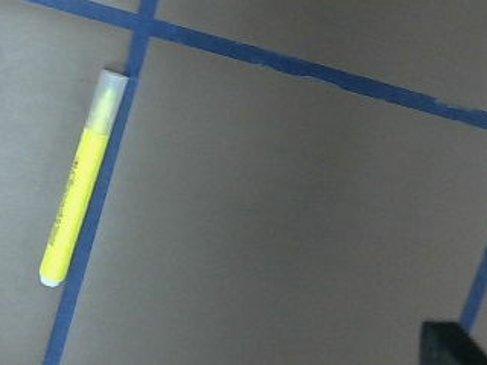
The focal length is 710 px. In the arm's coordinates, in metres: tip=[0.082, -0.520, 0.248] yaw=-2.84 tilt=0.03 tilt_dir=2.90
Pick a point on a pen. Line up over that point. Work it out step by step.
Pen: at (108, 90)
Spot straight below the gripper: (157, 127)
Offset right in the image: about -0.028 m
Offset up in the image: about 0.024 m
Image right, in the arm's axes = (cos(yaw), sin(yaw)) = (cos(-2.84), sin(-2.84)) = (-0.955, -0.297)
Image up, in the arm's axes = (-sin(yaw), cos(yaw)) = (0.297, -0.955)
Move = offset right * image right + offset up * image up = -0.028 * (-0.955, -0.297) + 0.024 * (0.297, -0.955) = (0.034, -0.015) m
New position = tip + move = (0.082, -0.520) + (0.034, -0.015) = (0.116, -0.535) m
Length of the move = sqrt(0.034^2 + (-0.015)^2) = 0.037 m
Lined up already (within 0.02 m)? 0.037 >= 0.02, so no
